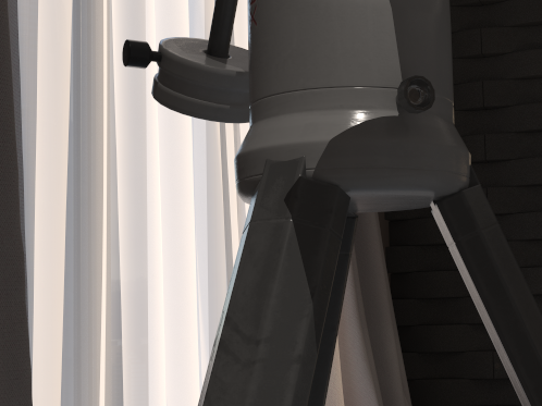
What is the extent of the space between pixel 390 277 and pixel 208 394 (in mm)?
3348

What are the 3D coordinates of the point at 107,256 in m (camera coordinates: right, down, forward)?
(-0.28, 0.09, 1.73)

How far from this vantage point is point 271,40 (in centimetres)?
40

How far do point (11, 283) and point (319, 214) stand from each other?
77 centimetres

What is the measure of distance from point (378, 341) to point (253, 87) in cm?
293

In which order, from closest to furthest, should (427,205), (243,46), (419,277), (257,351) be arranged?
(257,351) < (427,205) < (243,46) < (419,277)

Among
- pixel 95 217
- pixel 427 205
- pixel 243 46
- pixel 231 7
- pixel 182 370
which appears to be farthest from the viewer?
pixel 243 46

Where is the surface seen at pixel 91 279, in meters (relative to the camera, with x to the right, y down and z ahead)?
(-0.28, 0.12, 1.63)

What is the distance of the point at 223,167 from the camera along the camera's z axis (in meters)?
2.30

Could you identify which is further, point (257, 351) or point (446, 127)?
point (446, 127)

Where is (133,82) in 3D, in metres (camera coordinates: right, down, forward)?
(-0.24, -0.21, 1.78)

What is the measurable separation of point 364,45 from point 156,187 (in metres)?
1.42

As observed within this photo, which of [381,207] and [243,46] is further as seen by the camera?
[243,46]

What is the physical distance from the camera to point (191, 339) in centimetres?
193

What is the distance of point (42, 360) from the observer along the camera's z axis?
4.71 ft

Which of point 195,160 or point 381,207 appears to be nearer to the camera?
point 381,207

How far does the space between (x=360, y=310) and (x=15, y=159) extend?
214 centimetres

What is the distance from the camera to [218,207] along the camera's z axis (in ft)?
6.98

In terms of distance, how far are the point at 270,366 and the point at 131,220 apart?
144cm

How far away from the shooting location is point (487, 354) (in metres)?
3.38

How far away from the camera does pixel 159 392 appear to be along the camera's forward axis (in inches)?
69.1

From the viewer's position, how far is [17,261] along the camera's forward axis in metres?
1.09

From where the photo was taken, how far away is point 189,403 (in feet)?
6.28
